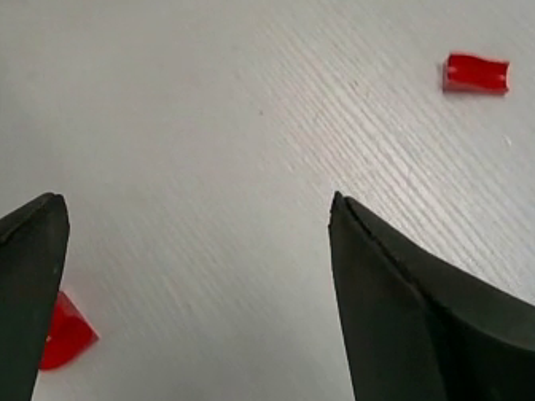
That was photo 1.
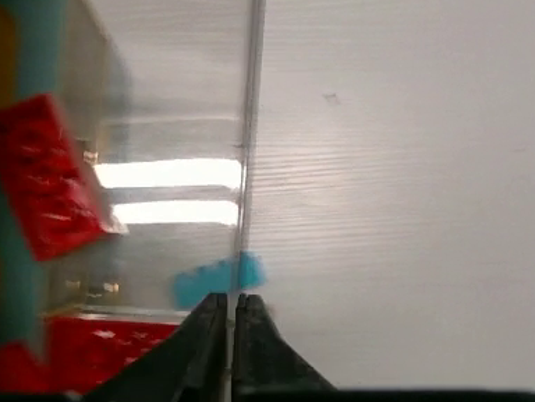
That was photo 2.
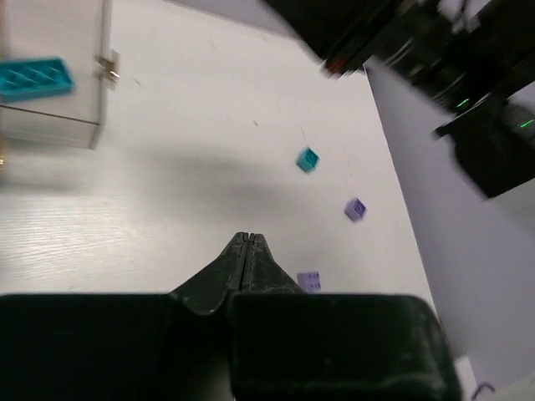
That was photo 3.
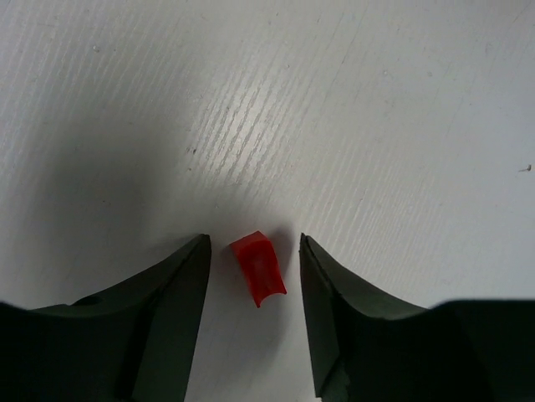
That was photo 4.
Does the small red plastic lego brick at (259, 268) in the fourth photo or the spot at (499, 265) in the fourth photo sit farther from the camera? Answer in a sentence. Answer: That would be the spot at (499, 265) in the fourth photo.
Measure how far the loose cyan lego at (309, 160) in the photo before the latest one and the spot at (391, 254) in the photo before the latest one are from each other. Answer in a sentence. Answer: That's roughly 280 millimetres.
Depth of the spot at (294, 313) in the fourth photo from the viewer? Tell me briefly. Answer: Estimated at 169 millimetres.
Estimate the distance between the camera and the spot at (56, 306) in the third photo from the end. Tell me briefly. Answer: 264 millimetres or so.
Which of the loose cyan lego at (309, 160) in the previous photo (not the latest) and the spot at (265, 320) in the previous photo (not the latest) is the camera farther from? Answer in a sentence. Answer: That's the loose cyan lego at (309, 160) in the previous photo (not the latest).
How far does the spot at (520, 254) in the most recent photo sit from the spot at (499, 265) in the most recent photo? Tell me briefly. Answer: About 18 millimetres, straight-line.
